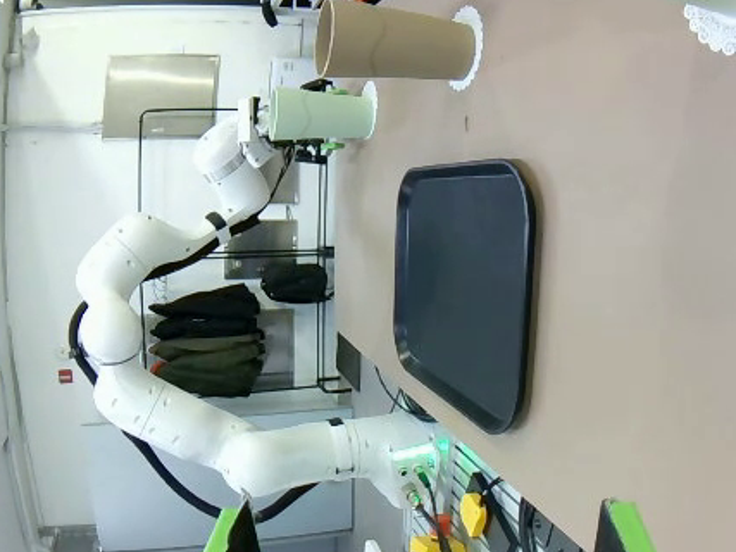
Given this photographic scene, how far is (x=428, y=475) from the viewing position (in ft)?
3.516

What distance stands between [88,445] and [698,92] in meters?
4.415

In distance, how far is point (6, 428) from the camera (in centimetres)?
380.0

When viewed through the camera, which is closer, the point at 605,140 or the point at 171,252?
the point at 605,140

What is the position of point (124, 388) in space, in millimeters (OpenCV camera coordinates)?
(-409, 179, 980)

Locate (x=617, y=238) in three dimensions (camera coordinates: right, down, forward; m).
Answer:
(0.179, -0.030, 0.425)

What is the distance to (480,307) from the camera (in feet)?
2.079

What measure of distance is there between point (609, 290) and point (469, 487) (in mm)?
616

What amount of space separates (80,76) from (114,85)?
0.274m

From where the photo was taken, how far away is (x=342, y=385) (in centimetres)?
463.1

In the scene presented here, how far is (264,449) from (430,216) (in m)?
0.474

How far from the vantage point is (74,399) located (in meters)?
4.214

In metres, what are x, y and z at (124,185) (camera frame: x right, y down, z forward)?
(-1.713, -0.667, 4.176)

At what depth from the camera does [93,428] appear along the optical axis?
3971 mm

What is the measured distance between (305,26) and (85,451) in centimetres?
353.7

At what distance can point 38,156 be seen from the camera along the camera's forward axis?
3988 mm

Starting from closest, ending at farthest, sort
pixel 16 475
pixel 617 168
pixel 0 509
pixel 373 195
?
pixel 617 168 < pixel 373 195 < pixel 0 509 < pixel 16 475

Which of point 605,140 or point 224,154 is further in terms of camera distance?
point 224,154

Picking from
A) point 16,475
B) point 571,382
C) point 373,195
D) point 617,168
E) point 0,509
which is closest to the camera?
point 617,168

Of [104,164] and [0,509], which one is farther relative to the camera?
[104,164]

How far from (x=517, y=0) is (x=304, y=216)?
4.023 metres

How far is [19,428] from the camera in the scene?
158.51 inches

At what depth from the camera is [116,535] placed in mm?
4093
